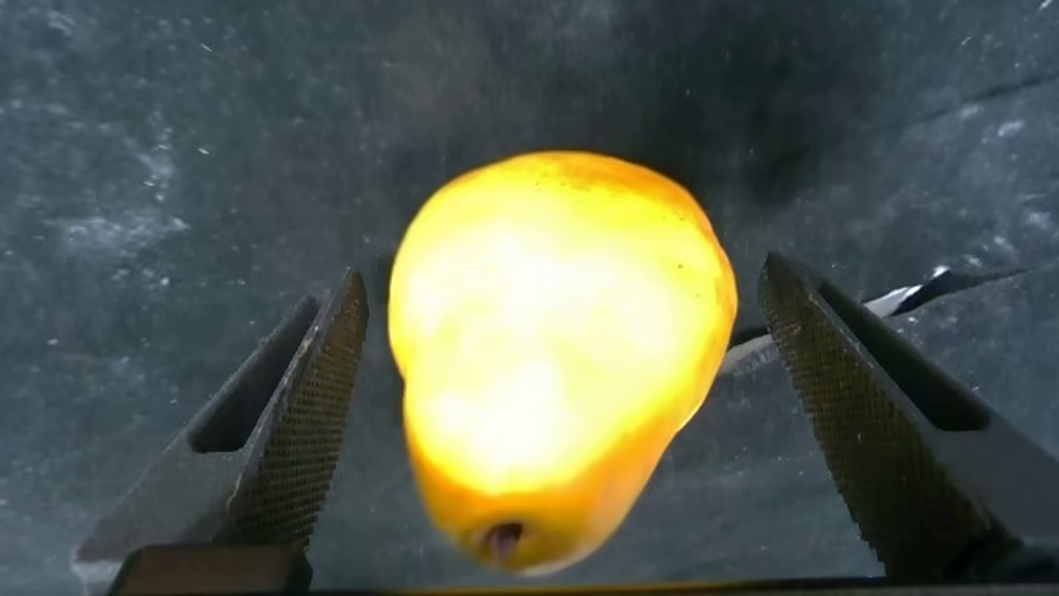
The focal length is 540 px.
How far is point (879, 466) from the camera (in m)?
0.083
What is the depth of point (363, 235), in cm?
13.2
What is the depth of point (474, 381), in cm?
7.2
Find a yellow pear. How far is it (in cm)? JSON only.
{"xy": [555, 358], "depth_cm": 7.3}
